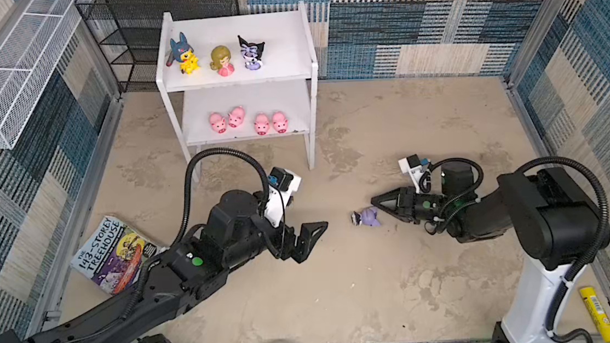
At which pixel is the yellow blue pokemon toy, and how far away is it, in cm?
(182, 53), 75.1 cm
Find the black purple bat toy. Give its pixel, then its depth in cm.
(251, 52), 74.9 cm
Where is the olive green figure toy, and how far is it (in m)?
(220, 63), 0.762 m
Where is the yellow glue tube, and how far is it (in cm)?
(600, 315), 79.8 cm
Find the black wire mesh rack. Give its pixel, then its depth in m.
(130, 7), 1.058 m
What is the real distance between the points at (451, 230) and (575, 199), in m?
0.271
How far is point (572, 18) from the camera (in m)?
1.006
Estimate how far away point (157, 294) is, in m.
0.531
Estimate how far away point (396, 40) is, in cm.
116.9
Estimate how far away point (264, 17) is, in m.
0.882
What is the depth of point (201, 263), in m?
0.592
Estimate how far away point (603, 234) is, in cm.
50.9
